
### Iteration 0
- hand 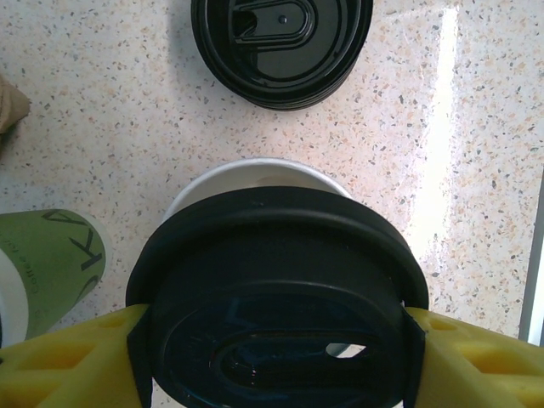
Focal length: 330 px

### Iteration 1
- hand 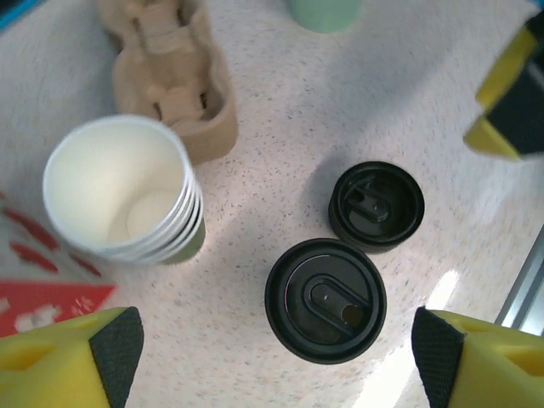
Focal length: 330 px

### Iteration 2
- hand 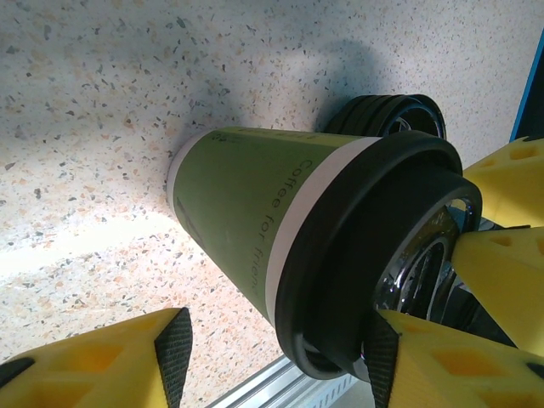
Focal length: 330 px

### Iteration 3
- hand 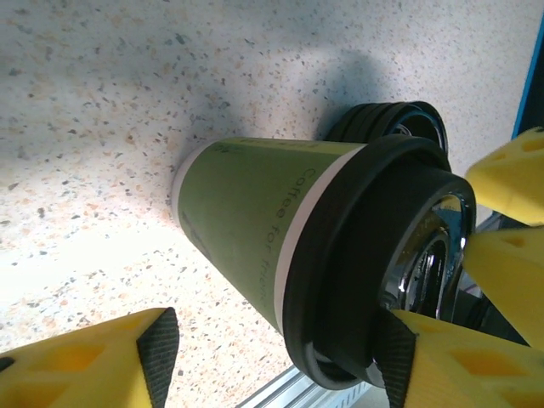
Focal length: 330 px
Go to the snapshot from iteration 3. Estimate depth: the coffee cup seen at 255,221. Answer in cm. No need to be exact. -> Roughly 10 cm.
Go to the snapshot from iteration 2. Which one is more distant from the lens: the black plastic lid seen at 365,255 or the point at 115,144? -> The point at 115,144, by depth.
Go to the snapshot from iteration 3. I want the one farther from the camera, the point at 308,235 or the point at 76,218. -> The point at 76,218, it's more distant.
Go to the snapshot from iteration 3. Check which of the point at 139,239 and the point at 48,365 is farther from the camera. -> The point at 139,239 is further.
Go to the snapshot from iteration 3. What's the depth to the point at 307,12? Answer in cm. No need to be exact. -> Roughly 20 cm from the viewpoint.
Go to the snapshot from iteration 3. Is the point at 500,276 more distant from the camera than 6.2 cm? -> yep
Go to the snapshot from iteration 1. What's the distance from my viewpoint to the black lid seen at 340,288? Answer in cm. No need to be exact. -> 24 cm.
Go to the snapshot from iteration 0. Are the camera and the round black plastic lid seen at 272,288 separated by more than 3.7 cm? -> yep
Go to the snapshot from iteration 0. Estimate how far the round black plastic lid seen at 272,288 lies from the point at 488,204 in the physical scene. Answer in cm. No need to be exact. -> My estimate is 21 cm.
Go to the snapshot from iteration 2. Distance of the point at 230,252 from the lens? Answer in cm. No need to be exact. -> About 11 cm.
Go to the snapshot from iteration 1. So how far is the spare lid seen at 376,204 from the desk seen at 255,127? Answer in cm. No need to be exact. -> Looks like 17 cm.
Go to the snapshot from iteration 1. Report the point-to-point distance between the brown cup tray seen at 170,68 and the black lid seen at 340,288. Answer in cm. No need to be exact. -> 26 cm
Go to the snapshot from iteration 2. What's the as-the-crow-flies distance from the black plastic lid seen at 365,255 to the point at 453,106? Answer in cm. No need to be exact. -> roughly 36 cm
